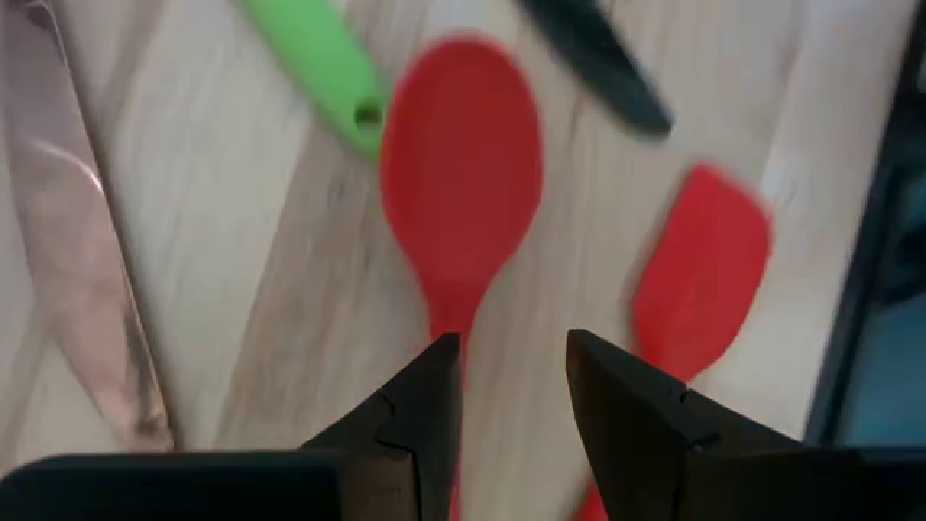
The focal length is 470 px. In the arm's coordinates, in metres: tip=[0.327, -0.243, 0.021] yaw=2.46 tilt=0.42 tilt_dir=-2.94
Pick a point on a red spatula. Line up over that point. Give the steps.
Red spatula: at (705, 275)
Spot straight below the gripper: (482, 332)
Error right in the picture ≈ 0.068 m
Error up in the picture ≈ 0.016 m
Picture right, in the arm's axes = (cos(yaw), sin(yaw)) = (cos(2.46), sin(2.46)) = (-0.777, 0.630)
Picture up, in the arm's axes = (-sin(yaw), cos(yaw)) = (-0.630, -0.777)
Move = error right × picture right + error up × picture up = 0.068 × (-0.777, 0.630) + 0.016 × (-0.630, -0.777) = (-0.063, 0.030) m
Goal = tip + move = (0.327, -0.243) + (-0.063, 0.030) = (0.264, -0.213) m
Length of the move = √((-0.063)² + 0.030²) = 0.070 m
Lined up before the move (within 0.02 m)? 0.070 ≥ 0.02, so no
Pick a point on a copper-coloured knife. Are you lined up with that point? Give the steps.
Copper-coloured knife: at (70, 230)
Spot straight below the gripper: (482, 332)
Error right in the picture ≈ -0.100 m
Error up in the picture ≈ 0.027 m
Picture right, in the arm's axes = (cos(yaw), sin(yaw)) = (cos(2.46), sin(2.46)) = (-0.777, 0.630)
Picture up, in the arm's axes = (-sin(yaw), cos(yaw)) = (-0.630, -0.777)
Move = error right × picture right + error up × picture up = -0.100 × (-0.777, 0.630) + 0.027 × (-0.630, -0.777) = (0.061, -0.084) m
Goal = tip + move = (0.327, -0.243) + (0.061, -0.084) = (0.388, -0.327) m
Length of the move = √(0.061² + (-0.084)²) = 0.104 m
Lined up (within 0.02 m)? 0.104 ≥ 0.02, so no
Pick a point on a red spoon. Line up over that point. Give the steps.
Red spoon: at (460, 188)
Spot straight below the gripper: (482, 332)
Error right in the picture ≈ -0.010 m
Error up in the picture ≈ 0.038 m
Picture right, in the arm's axes = (cos(yaw), sin(yaw)) = (cos(2.46), sin(2.46)) = (-0.777, 0.630)
Picture up, in the arm's axes = (-sin(yaw), cos(yaw)) = (-0.630, -0.777)
Move = error right × picture right + error up × picture up = -0.010 × (-0.777, 0.630) + 0.038 × (-0.630, -0.777) = (-0.016, -0.036) m
Goal = tip + move = (0.327, -0.243) + (-0.016, -0.036) = (0.311, -0.279) m
Length of the move = √((-0.016)² + (-0.036)²) = 0.039 m
Lined up before the move (within 0.02 m)? 0.039 ≥ 0.02, so no
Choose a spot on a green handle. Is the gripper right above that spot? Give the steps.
Green handle: at (321, 65)
Spot straight below the gripper: (482, 332)
Error right in the picture ≈ -0.043 m
Error up in the picture ≈ 0.067 m
Picture right, in the arm's axes = (cos(yaw), sin(yaw)) = (cos(2.46), sin(2.46)) = (-0.777, 0.630)
Picture up, in the arm's axes = (-sin(yaw), cos(yaw)) = (-0.630, -0.777)
Move = error right × picture right + error up × picture up = -0.043 × (-0.777, 0.630) + 0.067 × (-0.630, -0.777) = (-0.009, -0.079) m
Goal = tip + move = (0.327, -0.243) + (-0.009, -0.079) = (0.318, -0.322) m
Length of the move = √((-0.009)² + (-0.079)²) = 0.080 m
Lined up (within 0.02 m)? 0.080 ≥ 0.02, so no
